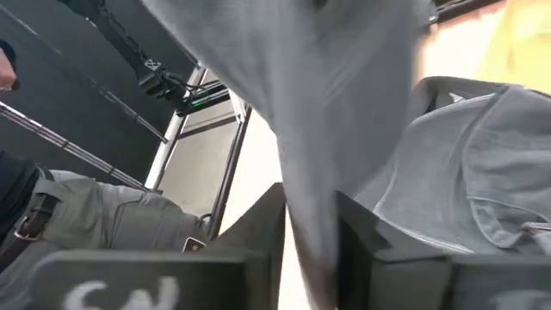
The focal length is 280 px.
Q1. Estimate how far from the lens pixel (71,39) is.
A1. 215 centimeters

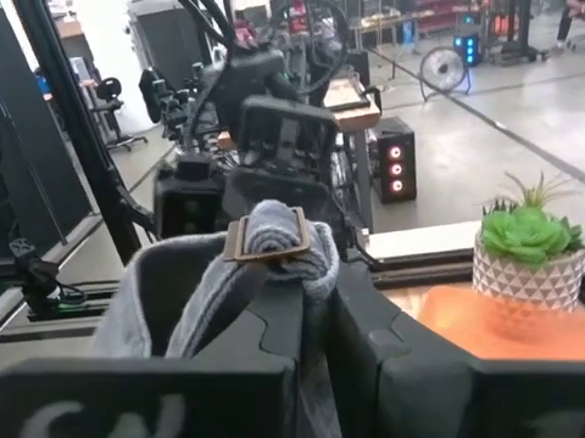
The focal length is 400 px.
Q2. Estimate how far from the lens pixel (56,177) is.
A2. 349 centimeters

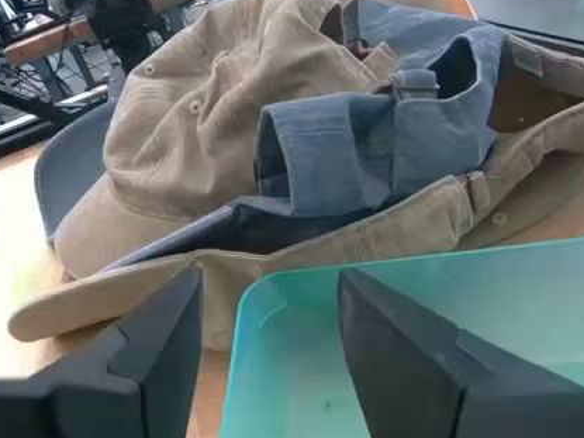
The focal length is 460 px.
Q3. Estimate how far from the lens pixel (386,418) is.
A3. 9 centimeters

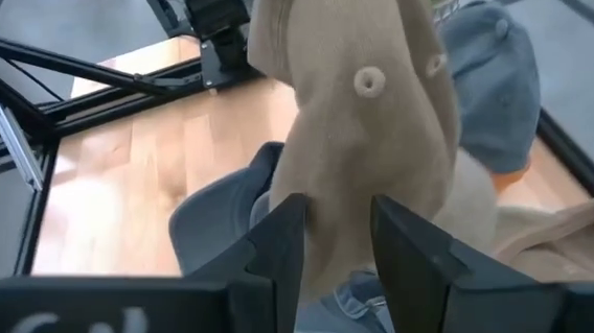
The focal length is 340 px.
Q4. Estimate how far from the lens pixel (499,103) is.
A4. 33 centimeters

